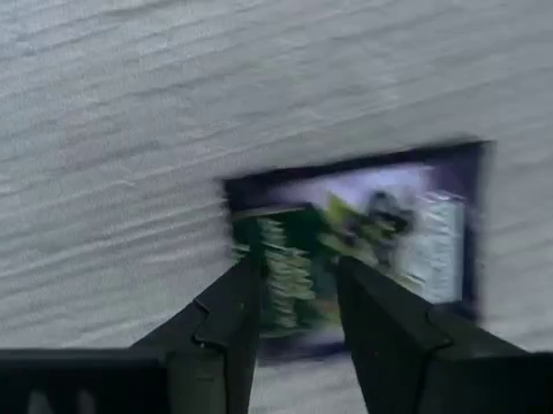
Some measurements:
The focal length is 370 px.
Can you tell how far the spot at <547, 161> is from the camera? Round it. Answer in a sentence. The z-distance from the camera to the spot at <547, 161> is 5 in.
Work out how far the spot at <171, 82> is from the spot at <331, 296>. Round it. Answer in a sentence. The vector from the spot at <171, 82> to the spot at <331, 296> has a length of 3 in.
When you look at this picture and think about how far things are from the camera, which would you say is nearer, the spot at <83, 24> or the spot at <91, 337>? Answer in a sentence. Comparing the spot at <83, 24> and the spot at <91, 337>, the smaller distance from the camera belongs to the spot at <83, 24>.
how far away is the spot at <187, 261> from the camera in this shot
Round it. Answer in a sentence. Measured from the camera, the spot at <187, 261> is 5 in away.
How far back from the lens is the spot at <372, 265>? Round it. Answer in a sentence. From the lens, the spot at <372, 265> is about 5 in away.
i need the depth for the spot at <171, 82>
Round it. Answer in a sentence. The camera is separated from the spot at <171, 82> by 4 in.
